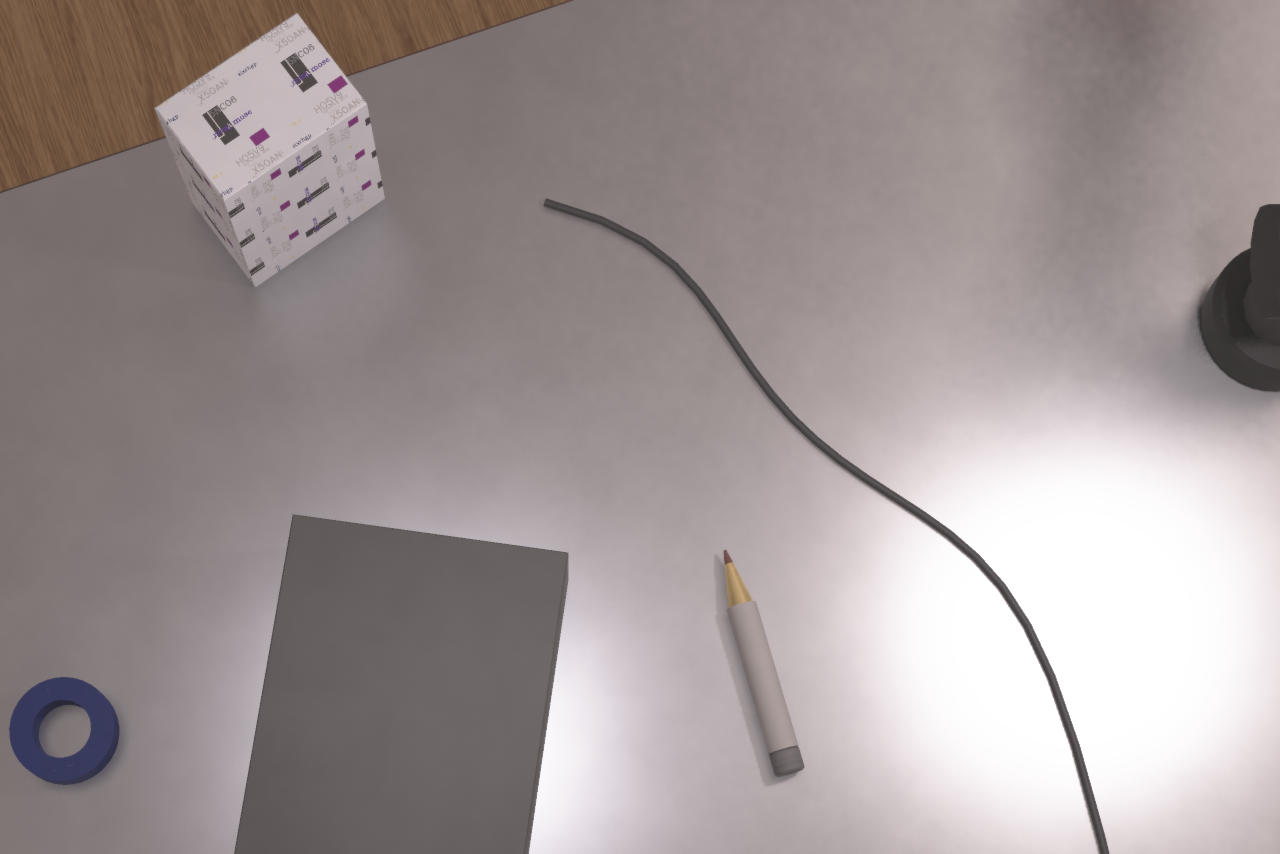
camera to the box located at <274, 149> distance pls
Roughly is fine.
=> 5 feet
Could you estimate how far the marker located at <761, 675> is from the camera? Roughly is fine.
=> 5 feet
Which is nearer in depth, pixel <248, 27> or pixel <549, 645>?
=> pixel <549, 645>
